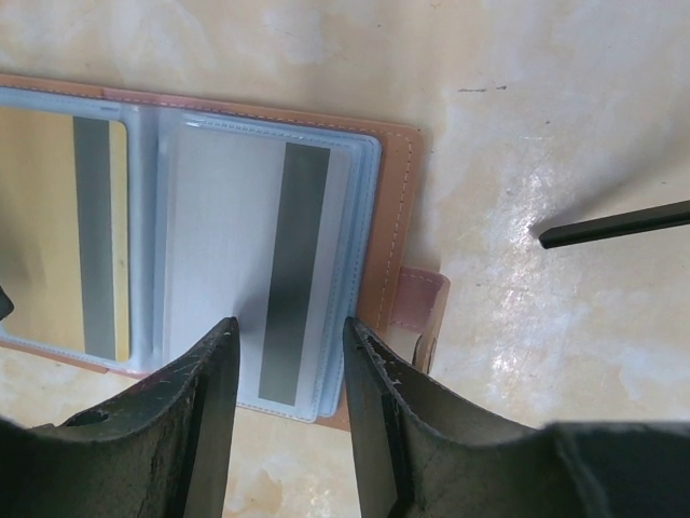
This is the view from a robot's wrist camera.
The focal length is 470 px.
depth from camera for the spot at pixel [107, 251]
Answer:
Looks like 16 centimetres.
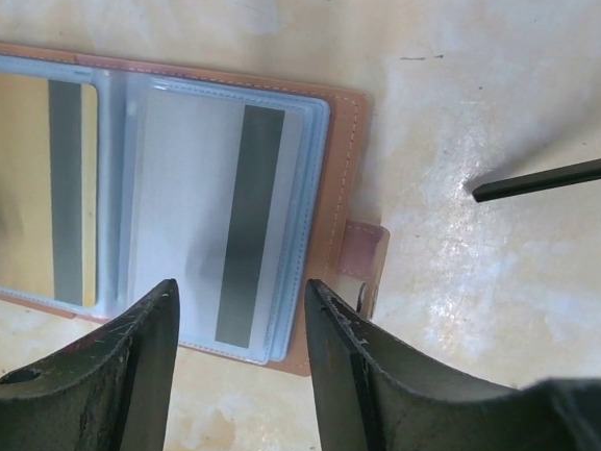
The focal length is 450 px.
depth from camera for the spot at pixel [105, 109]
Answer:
Looks like 15 centimetres.
